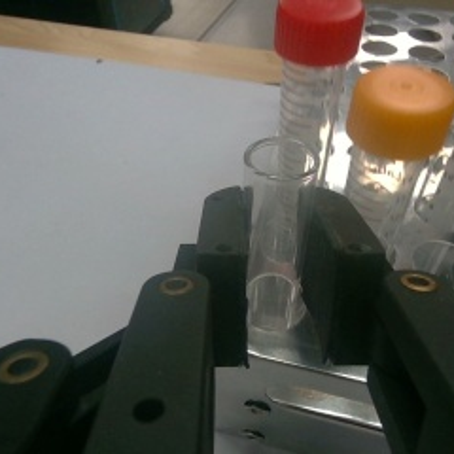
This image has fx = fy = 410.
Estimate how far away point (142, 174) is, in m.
0.256
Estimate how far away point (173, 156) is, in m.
0.269
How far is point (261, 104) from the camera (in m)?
0.312
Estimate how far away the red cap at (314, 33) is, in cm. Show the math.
True span: about 2.0 cm
Edges: (275, 33), (360, 33)
Span in pixels = 360 - 275 = 85 px
Distance from the camera = focal length * true span / span in pixels = 410 * 2.0 / 85 = 9.6 cm
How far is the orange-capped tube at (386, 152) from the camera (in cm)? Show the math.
True span: about 3.3 cm
Edges: (365, 216), (415, 66)
Span in pixels = sqrt((415 - 365)^2 + (216 - 66)^2) = 158 px
Distance from the camera = focal length * true span / span in pixels = 410 * 3.3 / 158 = 8.6 cm
